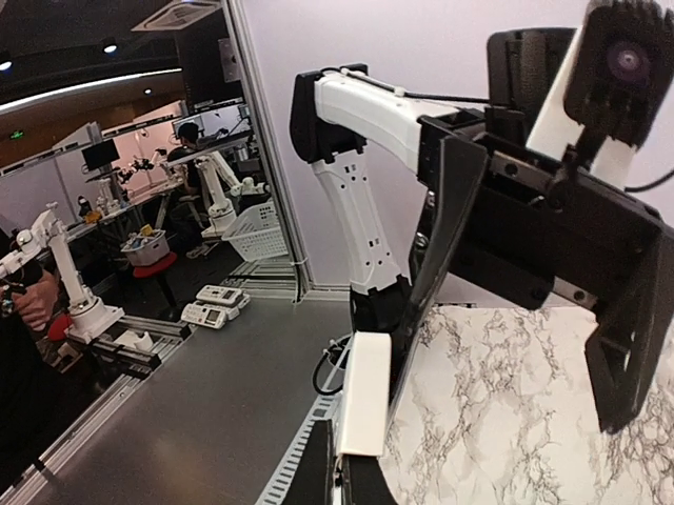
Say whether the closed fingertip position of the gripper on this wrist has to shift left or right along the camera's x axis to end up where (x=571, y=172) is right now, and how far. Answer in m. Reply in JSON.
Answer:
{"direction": "right", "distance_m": 0.098}

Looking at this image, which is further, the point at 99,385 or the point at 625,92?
the point at 99,385

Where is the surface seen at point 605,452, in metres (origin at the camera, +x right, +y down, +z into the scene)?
(0.336, 0.247, 0.304)

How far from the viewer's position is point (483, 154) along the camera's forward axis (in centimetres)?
13.0

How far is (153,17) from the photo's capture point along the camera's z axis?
3.303 metres

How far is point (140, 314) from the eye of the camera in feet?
7.764

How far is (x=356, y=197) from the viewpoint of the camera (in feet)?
1.552

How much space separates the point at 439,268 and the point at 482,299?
634mm

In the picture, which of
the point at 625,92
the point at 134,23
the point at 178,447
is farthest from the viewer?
the point at 134,23

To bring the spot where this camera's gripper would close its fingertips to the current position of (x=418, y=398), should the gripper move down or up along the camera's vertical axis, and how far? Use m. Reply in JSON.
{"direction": "down", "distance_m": 0.165}

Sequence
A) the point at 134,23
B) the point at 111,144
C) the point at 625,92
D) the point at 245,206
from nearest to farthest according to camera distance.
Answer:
the point at 625,92, the point at 245,206, the point at 111,144, the point at 134,23

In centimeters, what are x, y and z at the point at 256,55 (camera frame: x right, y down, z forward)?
(-14.7, -39.7, 65.8)

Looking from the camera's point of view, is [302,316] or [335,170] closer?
[335,170]

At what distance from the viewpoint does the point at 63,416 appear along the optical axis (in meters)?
0.665

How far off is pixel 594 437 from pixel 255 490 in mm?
442

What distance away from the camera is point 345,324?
0.699 metres

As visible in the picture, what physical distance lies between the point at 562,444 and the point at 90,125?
150.34 inches

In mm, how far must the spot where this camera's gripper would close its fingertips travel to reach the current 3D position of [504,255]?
114

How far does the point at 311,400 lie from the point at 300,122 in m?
0.406

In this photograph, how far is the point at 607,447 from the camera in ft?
1.013

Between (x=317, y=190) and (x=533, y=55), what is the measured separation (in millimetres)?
603

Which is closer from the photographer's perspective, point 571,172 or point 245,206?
point 571,172

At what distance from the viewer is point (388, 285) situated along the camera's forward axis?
0.500 metres

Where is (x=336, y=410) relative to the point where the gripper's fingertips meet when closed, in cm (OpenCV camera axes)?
(0.9, 18.6, 40.8)

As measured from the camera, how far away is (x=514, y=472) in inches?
13.15

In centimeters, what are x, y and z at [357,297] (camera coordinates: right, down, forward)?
(4.2, 6.8, 52.4)

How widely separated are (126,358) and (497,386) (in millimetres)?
741
